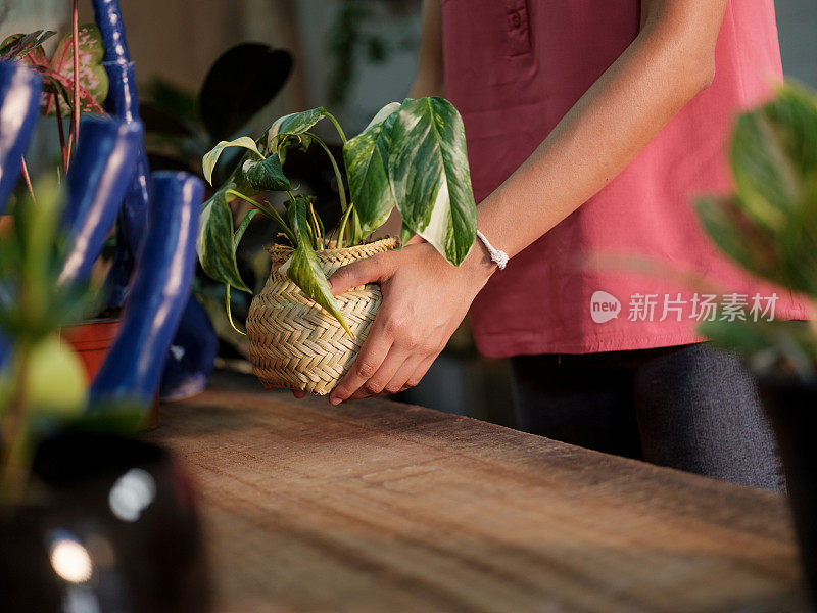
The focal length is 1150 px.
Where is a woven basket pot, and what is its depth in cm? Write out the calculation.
Location: (308, 326)
Opposite edges: (263, 385), (386, 238)
Span in the image = √((386 - 263)² + (385 - 238)²) = 192 px
Actual span ≈ 15.5 cm
Distance from the camera = focal length · actual span / span in the image = 1150 · 15.5 / 192 = 92.8 cm
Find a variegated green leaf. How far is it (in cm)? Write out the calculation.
Location: (433, 175)
Opposite edges: (417, 99), (453, 263)
Span in the image = √((453 - 417)² + (263 - 99)²) = 168 px
Actual span ≈ 12.5 cm
Distance from the camera = focal length · actual span / span in the image = 1150 · 12.5 / 168 = 85.6 cm
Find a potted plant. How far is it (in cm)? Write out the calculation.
Location: (313, 252)
Opposite edges: (249, 346), (445, 101)
Span in the image = √((445 - 249)² + (346 - 101)²) = 314 px
Actual span ≈ 25.1 cm
Distance from the camera = focal length · actual span / span in the image = 1150 · 25.1 / 314 = 91.9 cm
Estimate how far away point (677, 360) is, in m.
1.091
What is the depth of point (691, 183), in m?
1.110
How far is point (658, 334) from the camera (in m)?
1.089
